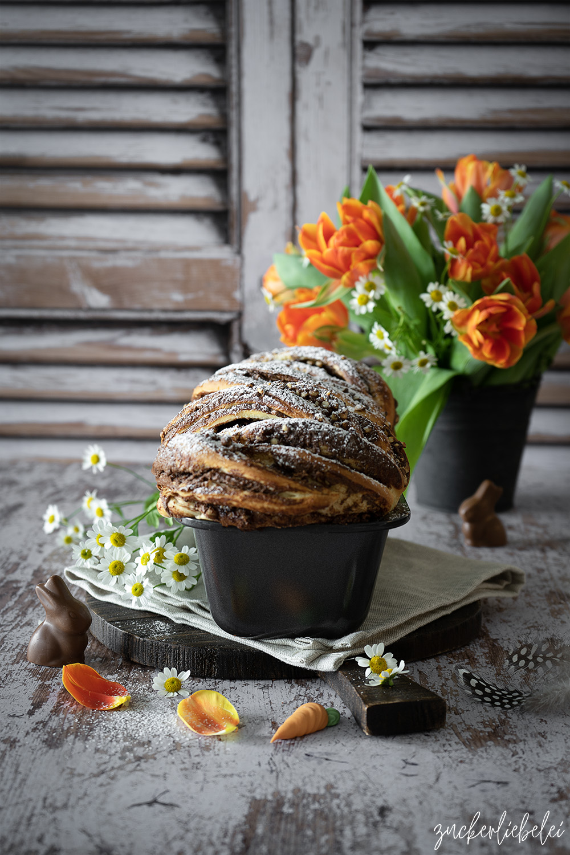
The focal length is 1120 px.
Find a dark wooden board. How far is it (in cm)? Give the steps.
Location: (236, 656)
Endpoints: (102, 642), (475, 635)
Apparent size = sqrt((475 - 102)^2 + (642 - 635)^2) = 373 px
Real size ≈ 20.5 cm
Depth = focal length * real size / apparent size = 1120 * 20.5 / 373 = 61.6 cm
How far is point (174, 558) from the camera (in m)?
0.65
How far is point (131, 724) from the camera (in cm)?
55.4
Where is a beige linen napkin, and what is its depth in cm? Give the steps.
Location: (390, 609)
Endpoints: (72, 581), (520, 588)
Apparent size = sqrt((520 - 72)^2 + (588 - 581)^2) = 448 px
Real size ≈ 26.4 cm
Depth = focal length * real size / apparent size = 1120 * 26.4 / 448 = 66.0 cm
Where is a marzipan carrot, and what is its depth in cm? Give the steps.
Location: (306, 721)
Endpoints: (273, 735), (336, 709)
Apparent size = sqrt((336 - 273)^2 + (735 - 709)^2) = 68 px
Real size ≈ 3.3 cm
Depth = focal length * real size / apparent size = 1120 * 3.3 / 68 = 54.4 cm
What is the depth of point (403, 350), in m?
0.84
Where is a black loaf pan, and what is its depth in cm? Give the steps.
Location: (291, 575)
Endpoints: (206, 584), (378, 567)
Apparent size = sqrt((378 - 206)^2 + (584 - 567)^2) = 173 px
Real size ≈ 9.1 cm
Depth = focal length * real size / apparent size = 1120 * 9.1 / 173 = 58.9 cm
